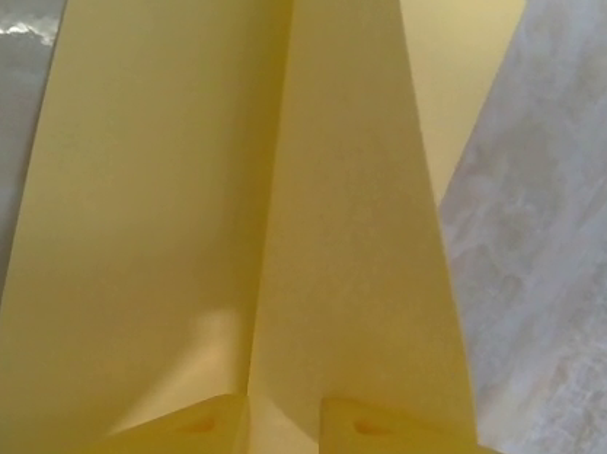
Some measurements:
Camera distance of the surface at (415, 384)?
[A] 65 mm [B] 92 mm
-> B
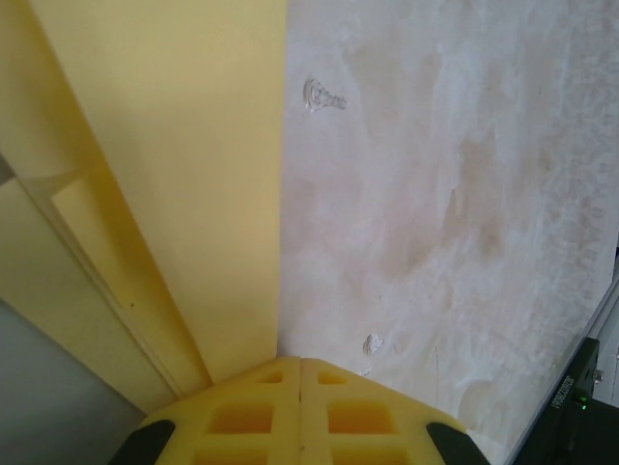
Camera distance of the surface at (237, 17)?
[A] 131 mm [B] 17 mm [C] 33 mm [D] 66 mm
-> D
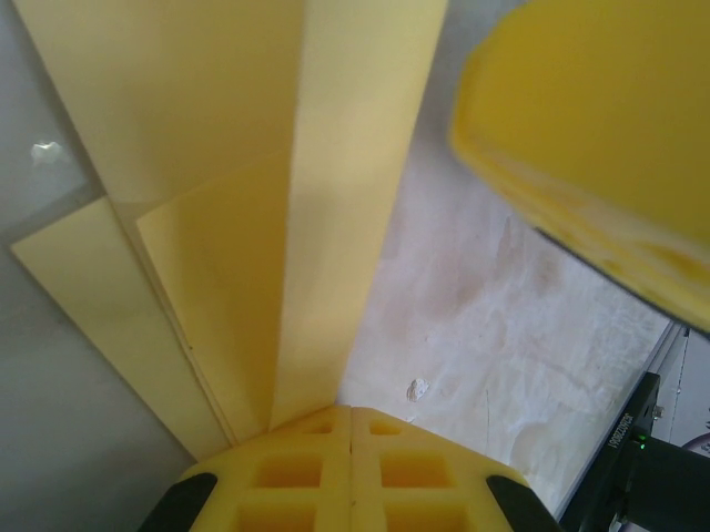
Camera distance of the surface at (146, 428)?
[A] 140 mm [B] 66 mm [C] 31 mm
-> B
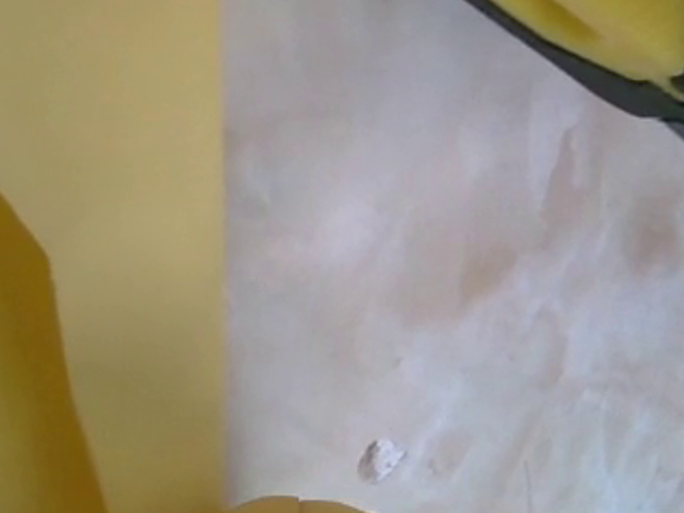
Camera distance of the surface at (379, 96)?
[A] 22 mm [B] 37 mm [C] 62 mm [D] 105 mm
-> D
